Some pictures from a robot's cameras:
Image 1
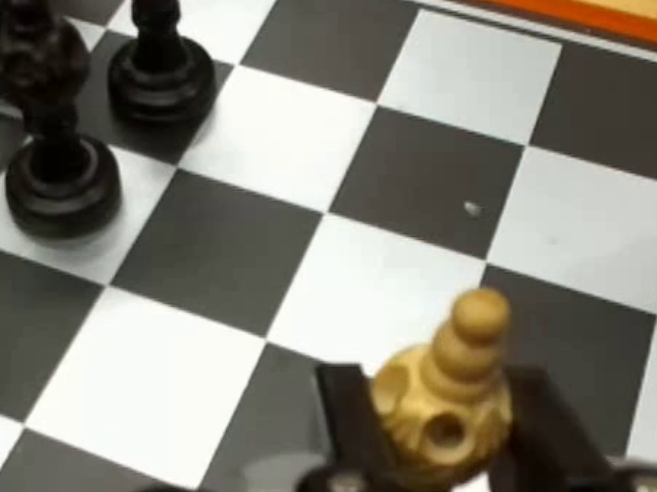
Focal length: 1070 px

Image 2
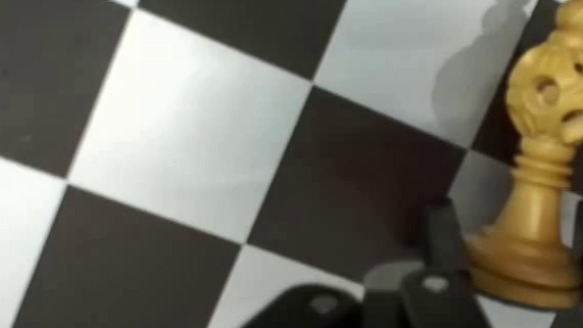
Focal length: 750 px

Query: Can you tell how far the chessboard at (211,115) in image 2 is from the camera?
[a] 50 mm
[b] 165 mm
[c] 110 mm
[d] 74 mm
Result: [b] 165 mm
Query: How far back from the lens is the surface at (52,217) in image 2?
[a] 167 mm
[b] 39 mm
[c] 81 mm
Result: [a] 167 mm
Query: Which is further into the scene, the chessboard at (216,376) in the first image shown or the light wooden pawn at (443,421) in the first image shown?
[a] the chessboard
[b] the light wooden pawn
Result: [a] the chessboard
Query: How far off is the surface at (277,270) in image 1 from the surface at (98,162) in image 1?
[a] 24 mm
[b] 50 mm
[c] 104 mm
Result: [b] 50 mm
